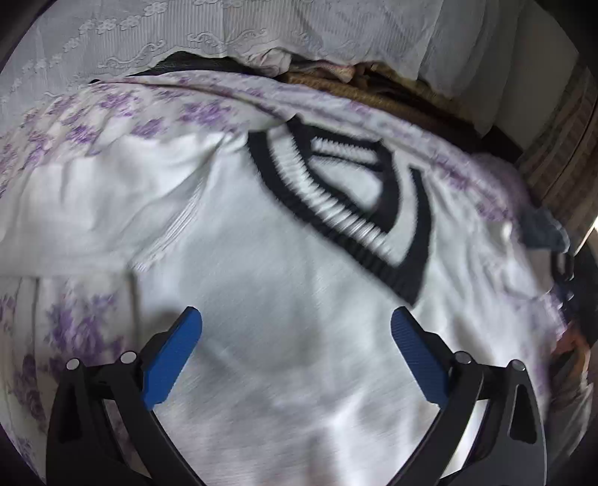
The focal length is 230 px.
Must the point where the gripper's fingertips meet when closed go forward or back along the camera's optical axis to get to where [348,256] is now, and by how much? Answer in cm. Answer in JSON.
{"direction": "forward", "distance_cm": 2.7}

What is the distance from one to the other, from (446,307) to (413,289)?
0.120 feet

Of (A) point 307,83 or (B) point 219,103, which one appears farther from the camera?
(A) point 307,83

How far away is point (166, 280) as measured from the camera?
117 mm

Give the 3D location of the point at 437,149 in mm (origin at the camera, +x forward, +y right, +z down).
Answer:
(311, 238, -162)

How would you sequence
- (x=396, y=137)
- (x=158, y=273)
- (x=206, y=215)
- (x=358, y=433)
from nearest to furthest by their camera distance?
(x=358, y=433), (x=158, y=273), (x=206, y=215), (x=396, y=137)

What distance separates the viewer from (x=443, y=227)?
215mm

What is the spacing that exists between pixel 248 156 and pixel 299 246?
104 millimetres

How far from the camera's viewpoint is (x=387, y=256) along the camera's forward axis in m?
0.167

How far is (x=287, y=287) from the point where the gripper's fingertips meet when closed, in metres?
0.012

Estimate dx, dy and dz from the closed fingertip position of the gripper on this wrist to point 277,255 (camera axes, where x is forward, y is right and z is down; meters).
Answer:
(0.015, -0.012, -0.029)

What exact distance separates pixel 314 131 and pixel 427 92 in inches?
18.76

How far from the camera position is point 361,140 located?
0.892 feet

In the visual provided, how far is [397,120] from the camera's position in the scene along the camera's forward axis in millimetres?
329

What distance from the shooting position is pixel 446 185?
283mm

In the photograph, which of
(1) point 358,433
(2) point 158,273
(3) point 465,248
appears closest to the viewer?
(1) point 358,433

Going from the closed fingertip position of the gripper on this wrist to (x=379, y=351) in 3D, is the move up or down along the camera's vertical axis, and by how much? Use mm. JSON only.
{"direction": "down", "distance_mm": 27}

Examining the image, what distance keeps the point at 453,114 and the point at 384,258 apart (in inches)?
26.75

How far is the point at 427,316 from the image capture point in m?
0.143

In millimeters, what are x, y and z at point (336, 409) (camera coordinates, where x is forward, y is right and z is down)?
(92, 20, 82)

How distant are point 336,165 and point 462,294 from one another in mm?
180

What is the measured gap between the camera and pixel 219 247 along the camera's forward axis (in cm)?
13.8

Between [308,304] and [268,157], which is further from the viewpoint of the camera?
[268,157]

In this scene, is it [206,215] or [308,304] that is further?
[206,215]

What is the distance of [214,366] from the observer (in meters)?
0.097

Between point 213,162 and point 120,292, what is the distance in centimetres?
13.2

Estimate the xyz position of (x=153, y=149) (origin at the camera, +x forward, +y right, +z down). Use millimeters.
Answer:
(174, -135, -91)
